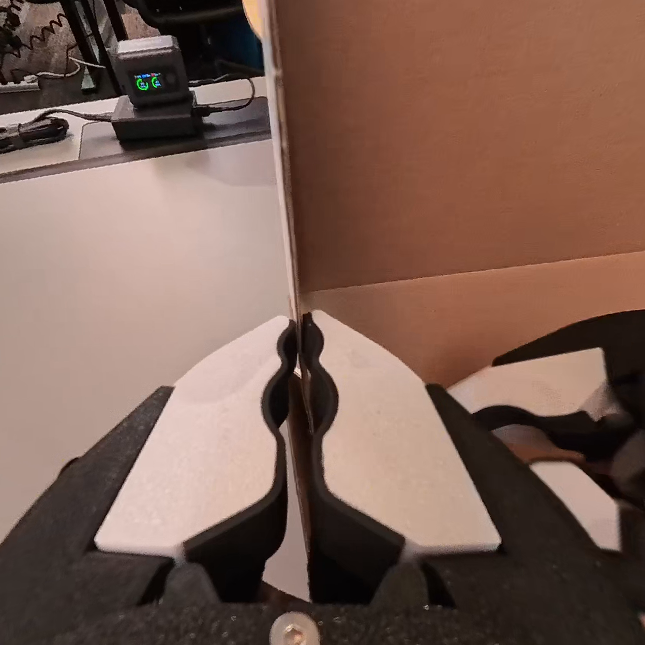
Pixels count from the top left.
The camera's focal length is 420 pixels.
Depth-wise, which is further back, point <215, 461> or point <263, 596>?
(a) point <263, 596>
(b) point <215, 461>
a
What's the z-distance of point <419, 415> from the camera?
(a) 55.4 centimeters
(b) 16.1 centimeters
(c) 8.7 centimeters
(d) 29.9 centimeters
c
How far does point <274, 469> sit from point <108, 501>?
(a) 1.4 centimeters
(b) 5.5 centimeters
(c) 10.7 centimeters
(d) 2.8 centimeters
d
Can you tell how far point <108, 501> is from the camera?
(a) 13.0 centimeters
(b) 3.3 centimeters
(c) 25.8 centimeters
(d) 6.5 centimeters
d
